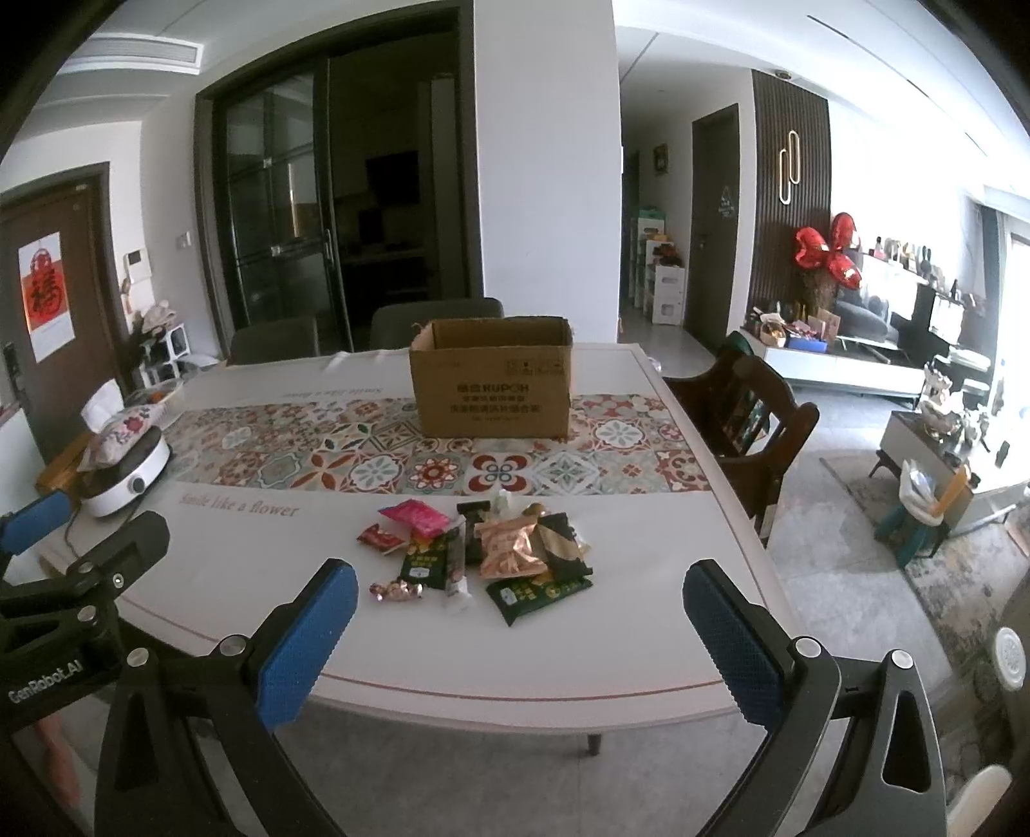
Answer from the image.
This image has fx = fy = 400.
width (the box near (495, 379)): 22.7 centimeters
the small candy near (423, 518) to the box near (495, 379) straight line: 22.4 centimeters
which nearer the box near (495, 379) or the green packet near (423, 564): the green packet
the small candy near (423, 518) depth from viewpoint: 43.1 centimeters
